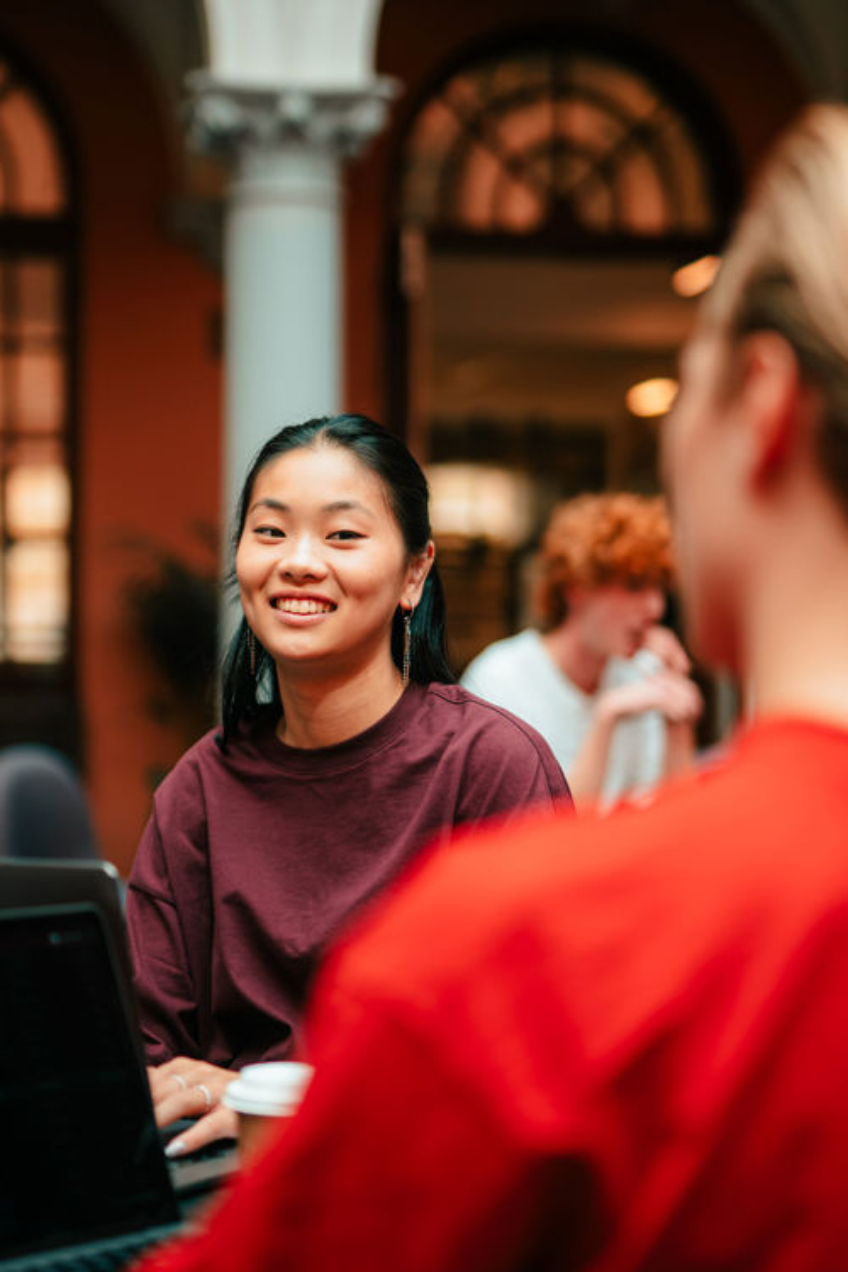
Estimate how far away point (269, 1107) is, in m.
1.201
